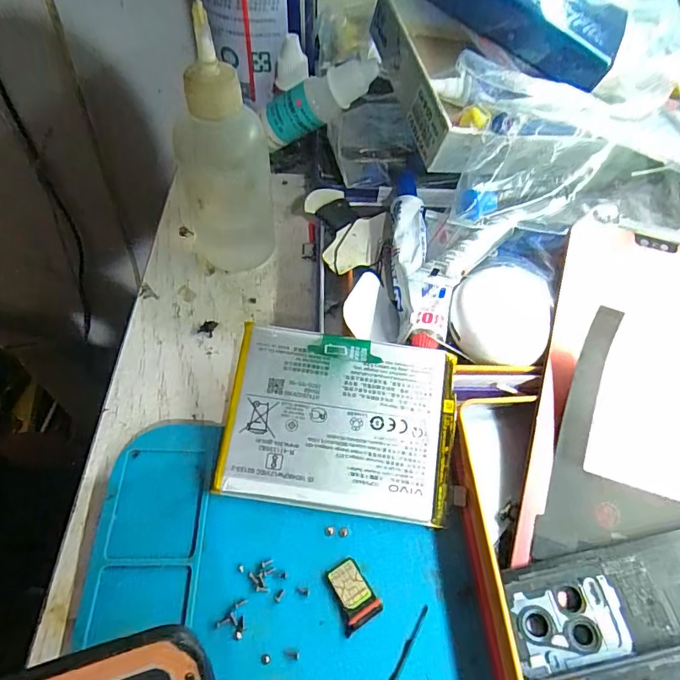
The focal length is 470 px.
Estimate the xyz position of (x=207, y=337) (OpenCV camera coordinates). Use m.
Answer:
(-0.057, -0.001, 0.203)

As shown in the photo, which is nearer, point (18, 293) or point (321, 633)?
point (321, 633)

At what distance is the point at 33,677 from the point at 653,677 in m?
0.152

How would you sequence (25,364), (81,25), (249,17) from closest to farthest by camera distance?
(249,17), (81,25), (25,364)

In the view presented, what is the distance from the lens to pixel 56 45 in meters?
0.485

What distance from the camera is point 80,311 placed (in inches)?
34.38

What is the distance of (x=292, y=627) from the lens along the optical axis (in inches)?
5.63

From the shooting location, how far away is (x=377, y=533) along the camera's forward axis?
15.8 centimetres

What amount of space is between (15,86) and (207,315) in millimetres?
517

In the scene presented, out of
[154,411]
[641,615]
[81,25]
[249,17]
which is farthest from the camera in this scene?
[81,25]

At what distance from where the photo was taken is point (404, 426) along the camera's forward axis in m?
0.167

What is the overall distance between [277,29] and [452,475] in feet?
0.800

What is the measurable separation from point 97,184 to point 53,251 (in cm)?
17.1

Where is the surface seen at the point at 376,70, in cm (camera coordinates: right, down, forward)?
(1.8, -13.6, 23.8)

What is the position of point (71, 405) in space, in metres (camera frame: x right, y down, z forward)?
(-0.440, 0.107, 0.774)

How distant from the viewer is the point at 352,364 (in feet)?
0.567

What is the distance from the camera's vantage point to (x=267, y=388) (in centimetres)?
17.1

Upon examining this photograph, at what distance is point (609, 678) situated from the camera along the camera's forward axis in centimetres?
12.9

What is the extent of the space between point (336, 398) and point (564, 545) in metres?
0.089

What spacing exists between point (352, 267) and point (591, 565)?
140mm

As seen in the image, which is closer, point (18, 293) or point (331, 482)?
point (331, 482)

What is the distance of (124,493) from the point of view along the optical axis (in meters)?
0.161

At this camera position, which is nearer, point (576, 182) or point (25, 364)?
point (576, 182)
